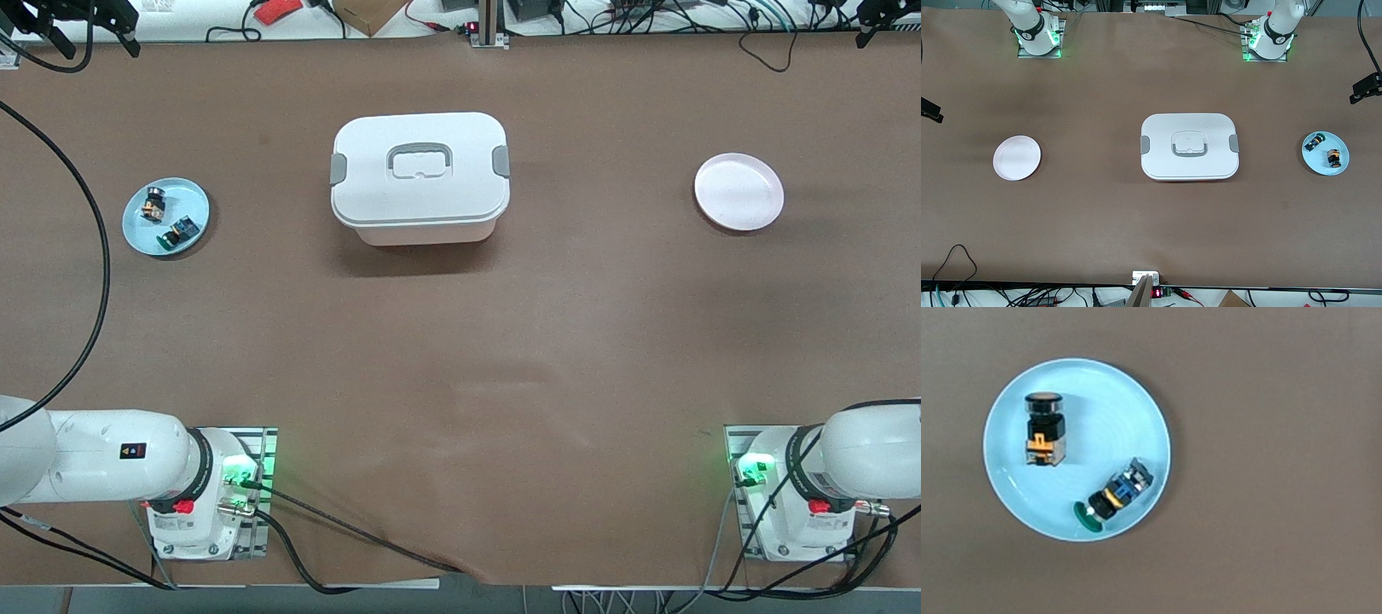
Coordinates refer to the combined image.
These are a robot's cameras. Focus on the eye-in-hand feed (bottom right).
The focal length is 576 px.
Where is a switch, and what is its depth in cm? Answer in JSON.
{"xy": [1044, 432], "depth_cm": 55.1}
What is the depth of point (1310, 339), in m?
0.575
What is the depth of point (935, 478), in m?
0.593
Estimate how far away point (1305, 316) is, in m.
0.571
